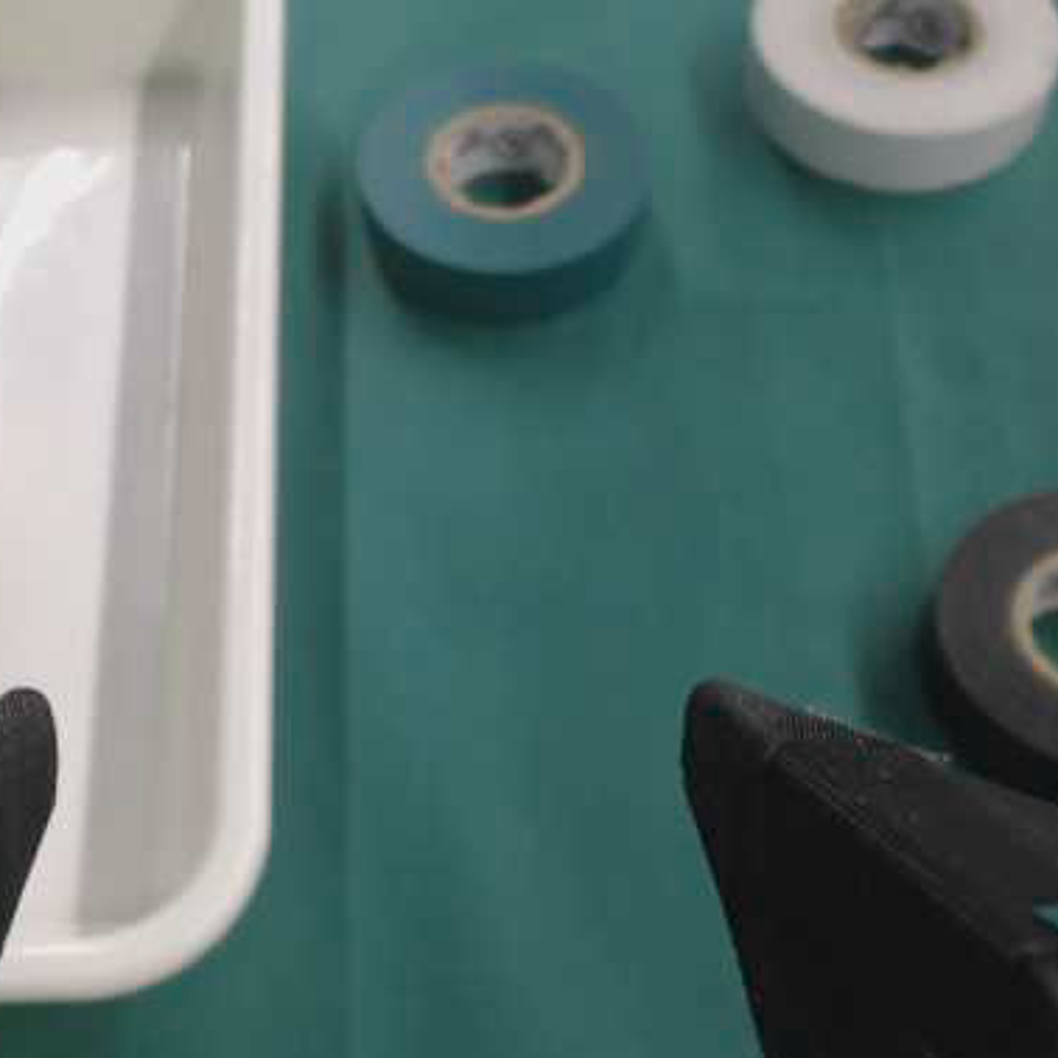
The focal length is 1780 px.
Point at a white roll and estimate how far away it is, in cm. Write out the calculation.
Position in the image: (911, 82)
Edges: (754, 96), (1051, 96)
Span in the image = 1051 - 754 = 297 px
Actual span ≈ 7.1 cm
Distance from the camera = focal length * actual span / span in the image = 1780 * 7.1 / 297 = 42.6 cm
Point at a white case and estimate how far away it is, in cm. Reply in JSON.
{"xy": [214, 558], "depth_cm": 36.3}
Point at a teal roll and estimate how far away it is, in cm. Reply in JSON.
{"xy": [508, 188], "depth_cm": 44.6}
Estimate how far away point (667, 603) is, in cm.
38.6
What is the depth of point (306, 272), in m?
0.439
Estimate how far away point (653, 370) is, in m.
0.418
